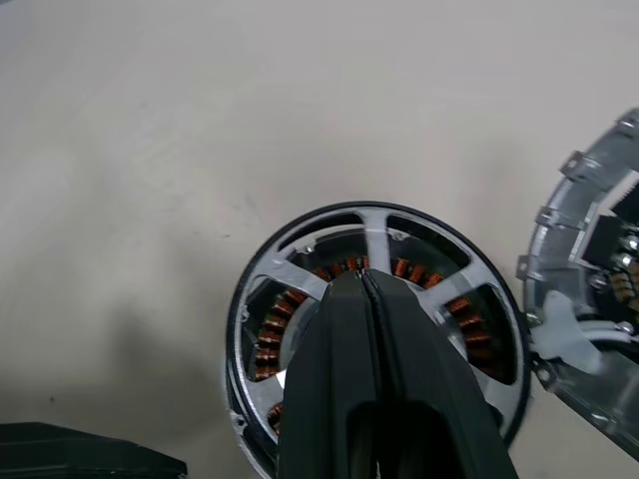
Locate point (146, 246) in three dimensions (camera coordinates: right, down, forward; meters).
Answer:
(-0.080, 0.004, 0.187)

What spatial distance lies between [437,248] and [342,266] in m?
0.029

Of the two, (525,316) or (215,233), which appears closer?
(525,316)

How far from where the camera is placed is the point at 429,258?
115 mm

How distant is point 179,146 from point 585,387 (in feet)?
0.696

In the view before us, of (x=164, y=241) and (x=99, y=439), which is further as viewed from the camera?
(x=164, y=241)

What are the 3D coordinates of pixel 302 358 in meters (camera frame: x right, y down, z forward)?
(-0.002, 0.020, 0.066)

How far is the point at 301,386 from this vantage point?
61mm

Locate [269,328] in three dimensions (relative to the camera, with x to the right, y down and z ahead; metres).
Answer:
(-0.014, 0.028, 0.125)

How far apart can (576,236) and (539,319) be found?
0.026m

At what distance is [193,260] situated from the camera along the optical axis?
17.9 cm

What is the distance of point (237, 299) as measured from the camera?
116 mm

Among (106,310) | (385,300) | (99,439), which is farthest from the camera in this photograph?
(106,310)

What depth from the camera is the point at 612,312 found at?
3.83 inches

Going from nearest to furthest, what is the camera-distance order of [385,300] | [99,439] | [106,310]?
[385,300], [99,439], [106,310]

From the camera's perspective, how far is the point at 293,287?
123 millimetres

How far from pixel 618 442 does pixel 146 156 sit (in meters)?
0.232

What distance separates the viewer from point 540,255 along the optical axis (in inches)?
4.52

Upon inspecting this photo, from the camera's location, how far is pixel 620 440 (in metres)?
0.084

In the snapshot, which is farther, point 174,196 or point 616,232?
point 174,196

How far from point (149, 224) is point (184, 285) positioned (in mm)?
44

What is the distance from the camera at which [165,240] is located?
187 mm

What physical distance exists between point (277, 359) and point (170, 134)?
0.165 meters
